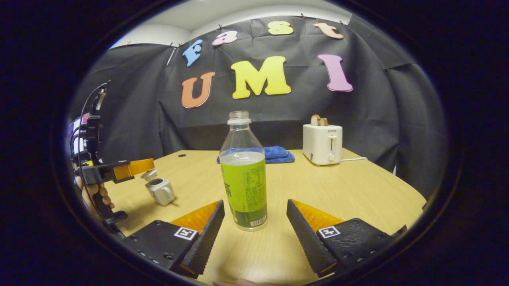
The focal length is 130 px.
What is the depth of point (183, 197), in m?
0.281
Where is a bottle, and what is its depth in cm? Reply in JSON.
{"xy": [241, 153], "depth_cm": 15.2}
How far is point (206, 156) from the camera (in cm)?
71.2
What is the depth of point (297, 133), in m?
0.687
